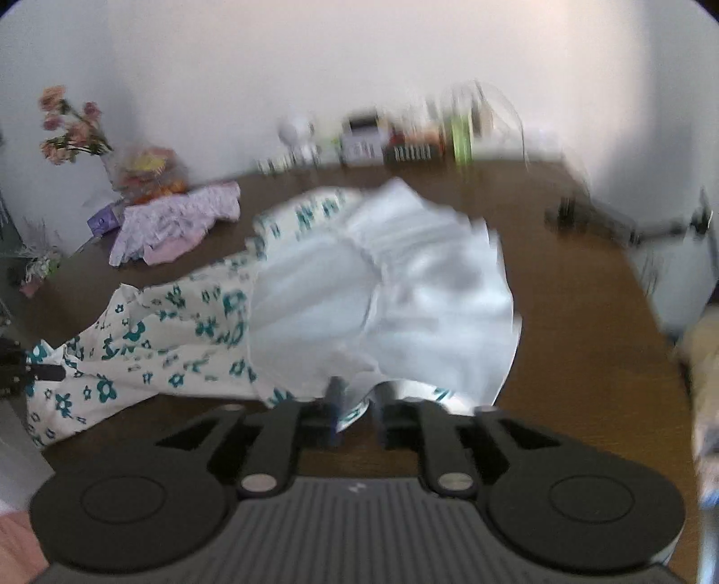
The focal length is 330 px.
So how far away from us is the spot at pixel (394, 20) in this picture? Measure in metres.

0.471 m

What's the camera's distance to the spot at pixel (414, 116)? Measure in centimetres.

57.3 cm

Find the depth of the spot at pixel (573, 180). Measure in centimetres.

43.8 cm

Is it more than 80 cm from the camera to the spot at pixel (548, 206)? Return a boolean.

false

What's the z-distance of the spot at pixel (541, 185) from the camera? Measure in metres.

0.439 m

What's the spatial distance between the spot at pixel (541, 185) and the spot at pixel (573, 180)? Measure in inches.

2.8 in

